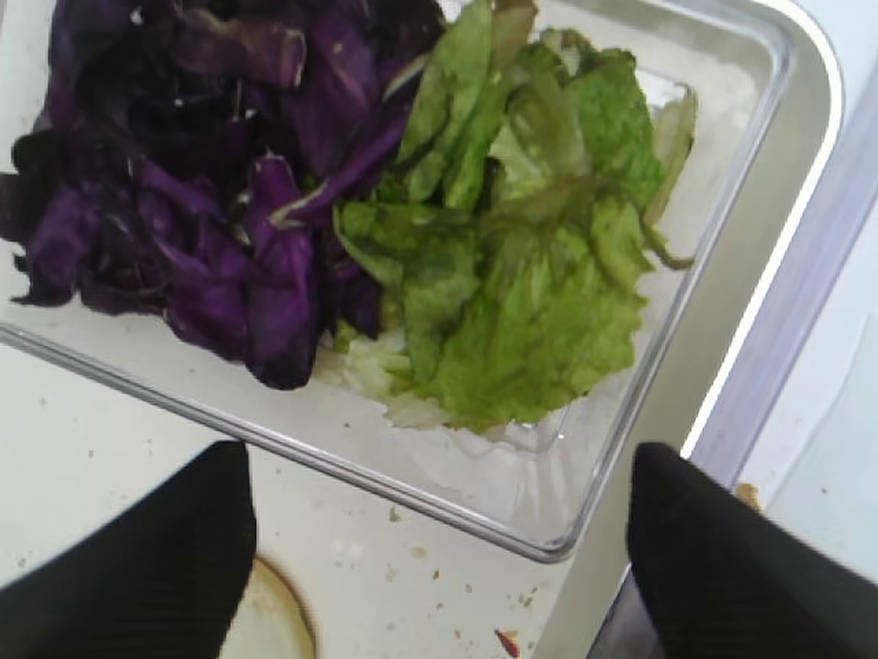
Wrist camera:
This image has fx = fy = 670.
<question>on the wrist cam picture how far up or down is the purple cabbage @ (207, 180) from where the fingers aim
Report lengths in inches. Positive means up.</question>
<answer>1.5</answer>
<question>Given the gripper's current pointing direction, how far ahead of the fingertips is the lettuce @ (521, 275) in inches?</question>
<answer>2.0</answer>
<question>Relative to the hand, does the purple cabbage @ (207, 180) fall on the left or right?</question>
<answer>left</answer>
<question>How far left/right must the TCP travel to sit in line with the lettuce @ (521, 275) in inches? Count right as positive.</question>
<answer>0.7</answer>
